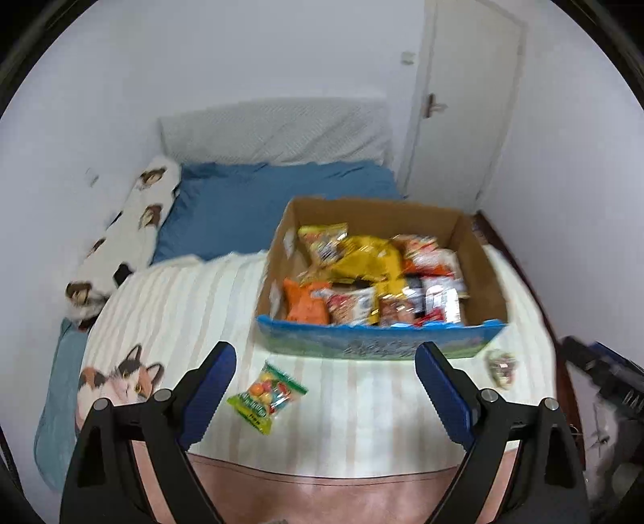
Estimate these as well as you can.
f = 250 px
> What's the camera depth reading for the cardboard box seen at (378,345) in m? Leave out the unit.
0.30
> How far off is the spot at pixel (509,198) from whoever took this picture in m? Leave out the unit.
1.52
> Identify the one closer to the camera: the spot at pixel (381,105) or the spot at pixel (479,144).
spot at pixel (381,105)
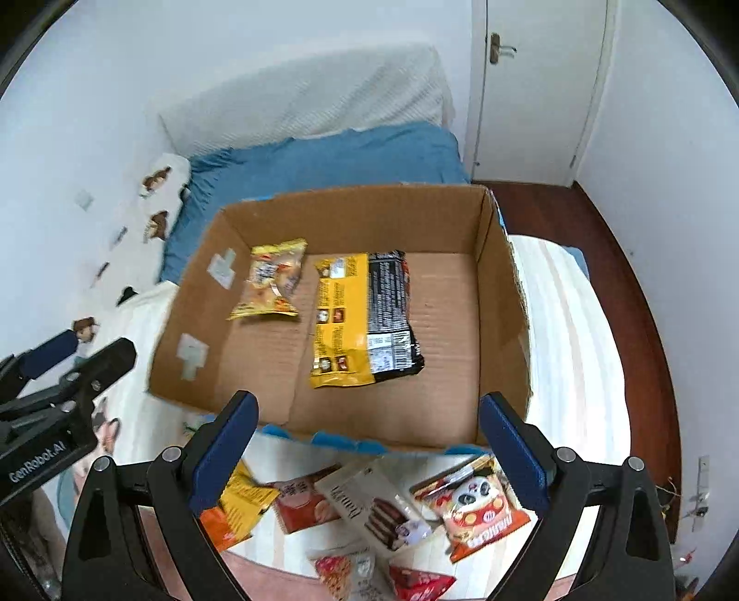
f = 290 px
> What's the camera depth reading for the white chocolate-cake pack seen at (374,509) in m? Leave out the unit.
0.23
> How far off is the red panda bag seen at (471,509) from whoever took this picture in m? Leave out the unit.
0.19
